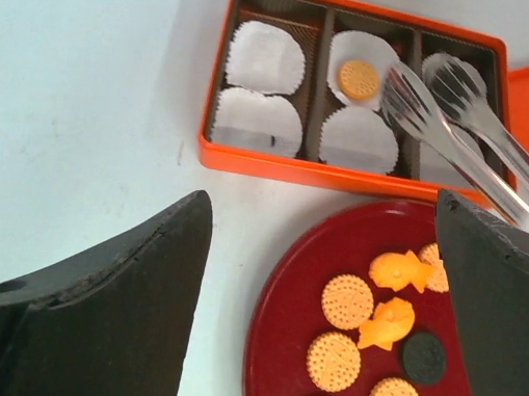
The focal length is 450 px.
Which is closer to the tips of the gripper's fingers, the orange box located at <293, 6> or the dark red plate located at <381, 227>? the dark red plate
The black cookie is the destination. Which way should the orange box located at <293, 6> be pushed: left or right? right
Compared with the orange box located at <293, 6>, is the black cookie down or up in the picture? down
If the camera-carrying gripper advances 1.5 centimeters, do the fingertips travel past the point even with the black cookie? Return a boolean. false
